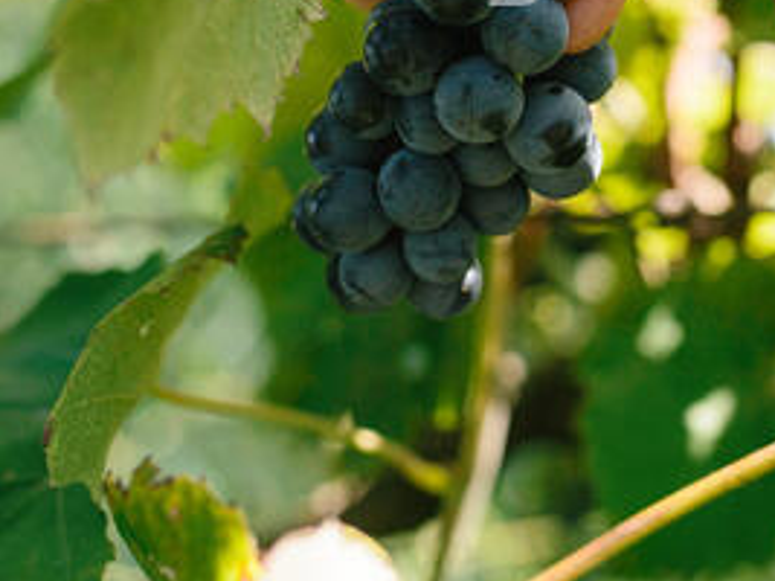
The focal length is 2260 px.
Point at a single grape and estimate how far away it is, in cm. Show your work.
Position in the image: (550, 129)
Edges: (529, 172), (570, 88)
Size in the image = sqrt((570 - 529)**2 + (172 - 88)**2) = 93 px
Real size ~ 1.9 cm
Depth = focal length * real size / size in the image = 2260 * 1.9 / 93 = 46.2 cm
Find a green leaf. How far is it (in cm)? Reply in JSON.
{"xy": [195, 4], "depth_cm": 36.9}
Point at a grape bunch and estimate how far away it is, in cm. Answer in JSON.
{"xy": [445, 137], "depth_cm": 45.9}
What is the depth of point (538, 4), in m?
0.449
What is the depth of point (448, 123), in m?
0.450
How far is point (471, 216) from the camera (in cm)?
47.7
